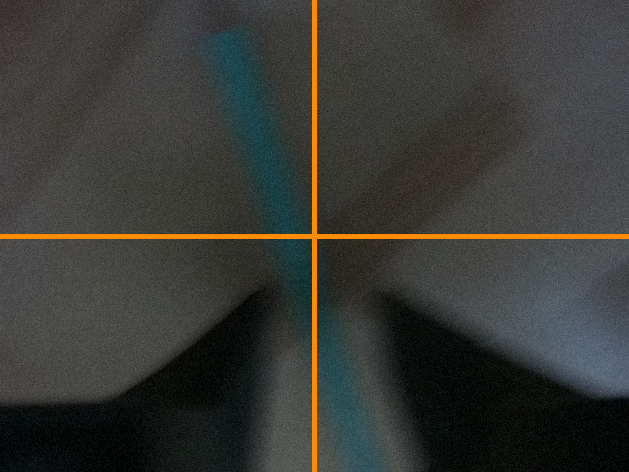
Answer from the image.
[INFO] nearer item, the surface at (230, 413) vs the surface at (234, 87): surface at (230, 413)
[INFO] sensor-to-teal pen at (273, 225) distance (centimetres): 10.1
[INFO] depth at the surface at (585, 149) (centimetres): 10.0
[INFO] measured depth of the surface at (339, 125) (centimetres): 9.4
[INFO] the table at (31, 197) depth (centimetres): 9.5
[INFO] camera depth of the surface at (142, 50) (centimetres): 8.5
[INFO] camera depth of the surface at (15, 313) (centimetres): 10.5
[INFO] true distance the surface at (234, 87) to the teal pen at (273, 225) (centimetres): 3.2
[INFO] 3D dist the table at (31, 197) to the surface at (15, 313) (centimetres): 3.3
